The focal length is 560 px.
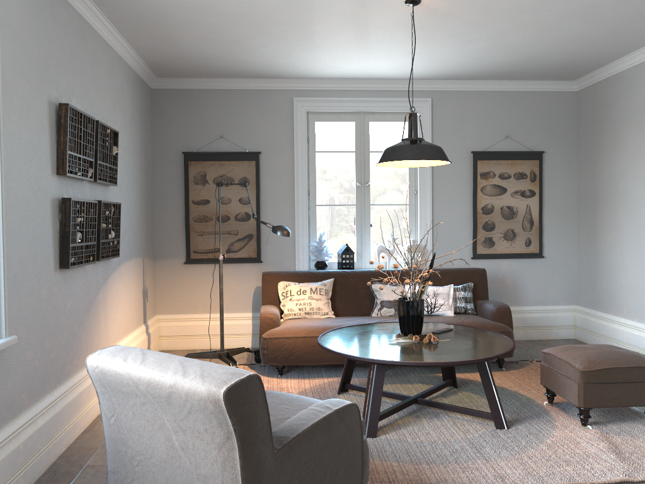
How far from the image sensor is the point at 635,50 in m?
4.85

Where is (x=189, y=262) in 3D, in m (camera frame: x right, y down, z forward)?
(-1.35, 0.24, 5.67)

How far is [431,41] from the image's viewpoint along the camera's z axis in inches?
179

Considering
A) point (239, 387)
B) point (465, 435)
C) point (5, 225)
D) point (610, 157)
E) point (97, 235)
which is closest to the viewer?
point (239, 387)

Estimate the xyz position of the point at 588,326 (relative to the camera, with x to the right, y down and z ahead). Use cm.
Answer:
(273, 91, 574)

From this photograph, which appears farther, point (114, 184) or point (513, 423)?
point (114, 184)

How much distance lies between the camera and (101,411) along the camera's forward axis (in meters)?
2.23

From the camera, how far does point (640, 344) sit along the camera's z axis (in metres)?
4.91

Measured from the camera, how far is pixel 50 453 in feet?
9.78

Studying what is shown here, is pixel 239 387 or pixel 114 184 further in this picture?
pixel 114 184

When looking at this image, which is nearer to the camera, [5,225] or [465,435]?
[5,225]

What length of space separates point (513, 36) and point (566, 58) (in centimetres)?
94

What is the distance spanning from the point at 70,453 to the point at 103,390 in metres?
1.29

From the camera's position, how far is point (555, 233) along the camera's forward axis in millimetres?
5997

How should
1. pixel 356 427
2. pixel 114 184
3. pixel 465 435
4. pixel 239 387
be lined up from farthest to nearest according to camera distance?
1. pixel 114 184
2. pixel 465 435
3. pixel 356 427
4. pixel 239 387

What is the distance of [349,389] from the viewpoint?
4.10 meters

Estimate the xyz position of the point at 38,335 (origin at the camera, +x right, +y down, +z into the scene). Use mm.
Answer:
(-1502, 513, 2950)

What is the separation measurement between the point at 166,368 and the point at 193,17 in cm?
287

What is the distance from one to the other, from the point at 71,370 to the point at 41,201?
107 centimetres

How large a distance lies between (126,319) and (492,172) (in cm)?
388

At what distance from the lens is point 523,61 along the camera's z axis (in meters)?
5.14

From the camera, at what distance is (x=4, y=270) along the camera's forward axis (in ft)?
8.27

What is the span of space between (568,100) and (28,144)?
5266mm
